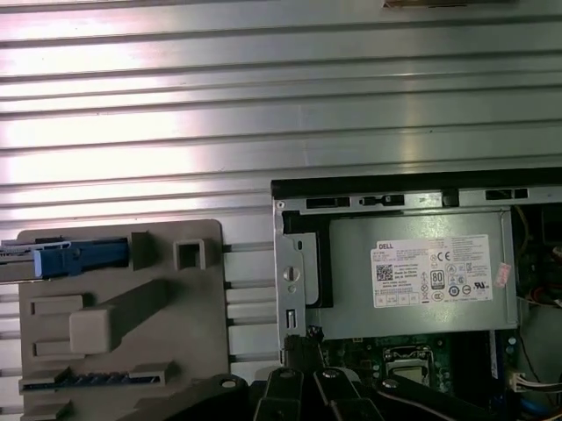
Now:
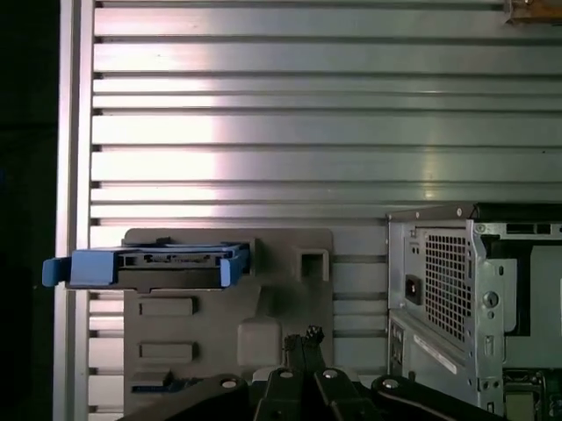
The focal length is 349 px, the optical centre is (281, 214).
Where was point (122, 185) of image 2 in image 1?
[14, 188]
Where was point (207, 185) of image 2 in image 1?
[97, 183]
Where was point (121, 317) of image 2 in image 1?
[19, 318]
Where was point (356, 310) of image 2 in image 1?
[248, 297]
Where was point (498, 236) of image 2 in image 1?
[298, 211]
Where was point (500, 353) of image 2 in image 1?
[302, 326]
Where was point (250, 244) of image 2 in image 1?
[128, 238]
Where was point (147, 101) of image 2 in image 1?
[34, 104]
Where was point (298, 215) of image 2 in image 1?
[186, 207]
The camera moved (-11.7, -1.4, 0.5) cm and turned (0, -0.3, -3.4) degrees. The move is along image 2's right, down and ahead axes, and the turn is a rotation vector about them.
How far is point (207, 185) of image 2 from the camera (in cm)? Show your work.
In image 1: (97, 183)
Lens distortion: small
With the camera's turn undone = (97, 183) rotated by (0, 0.3, 3.4) degrees = (101, 172)
Shift in x = 101 - 207 = -106 px
Pixels from centre = 101 - 281 = -180 px
Depth = (focal length · move right - pixels from centre · move ahead) / shift = (349 · (-11.7) - (-180) · 0.5) / (-106) = (-4083.3 - (-90)) / (-106) = -3993.3 / (-106) = 37.7 cm
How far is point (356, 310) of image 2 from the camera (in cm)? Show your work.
In image 1: (248, 297)
Lens distortion: small
With the camera's turn undone = (248, 297) rotated by (0, 0.3, 3.4) degrees = (245, 295)
Shift in x = 245 - 356 = -111 px
Pixels from centre = 245 - 281 = -36 px
Depth = (focal length · move right - pixels from centre · move ahead) / shift = (349 · (-11.7) - (-36) · 0.5) / (-111) = (-4083.3 - (-18)) / (-111) = -4065.3 / (-111) = 36.6 cm
